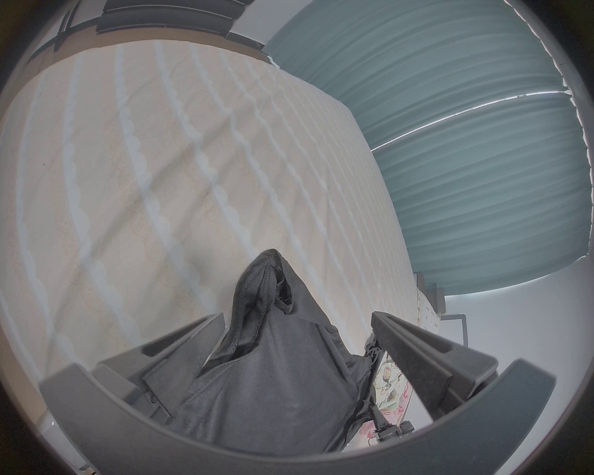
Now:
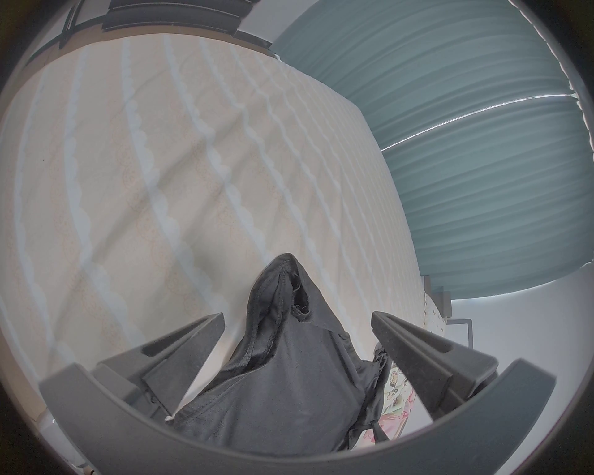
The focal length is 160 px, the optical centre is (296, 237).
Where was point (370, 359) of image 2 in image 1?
[361, 354]
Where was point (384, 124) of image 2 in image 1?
[374, 124]
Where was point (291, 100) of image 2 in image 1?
[279, 102]
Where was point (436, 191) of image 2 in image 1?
[427, 189]
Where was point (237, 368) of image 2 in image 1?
[224, 356]
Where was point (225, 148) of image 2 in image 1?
[212, 152]
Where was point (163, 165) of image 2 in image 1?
[155, 168]
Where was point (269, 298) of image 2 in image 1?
[255, 291]
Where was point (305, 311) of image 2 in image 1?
[289, 303]
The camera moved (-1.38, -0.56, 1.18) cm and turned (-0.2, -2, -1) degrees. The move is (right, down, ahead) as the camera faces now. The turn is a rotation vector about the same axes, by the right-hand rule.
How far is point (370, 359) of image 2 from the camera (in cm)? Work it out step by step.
Match in image 1: (361, 354)
Lens distortion: too large to triangulate
Depth by eye ≈ 32.2 cm
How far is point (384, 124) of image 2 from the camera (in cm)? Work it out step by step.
Match in image 1: (374, 124)
Lens distortion: too large to triangulate
Depth by eye ≈ 102.9 cm
